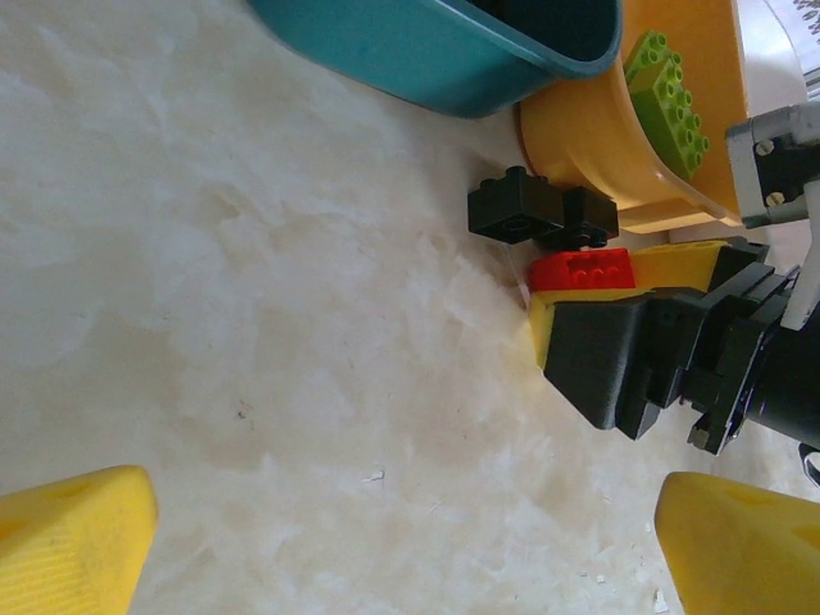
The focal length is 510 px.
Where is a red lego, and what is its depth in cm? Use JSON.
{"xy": [591, 269], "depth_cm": 25.4}
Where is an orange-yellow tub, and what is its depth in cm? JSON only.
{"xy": [582, 135], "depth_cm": 23.8}
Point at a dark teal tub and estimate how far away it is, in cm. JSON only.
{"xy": [463, 58], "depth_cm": 17.9}
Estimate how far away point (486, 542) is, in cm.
21.4
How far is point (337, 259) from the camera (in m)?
0.191
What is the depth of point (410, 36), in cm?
16.8
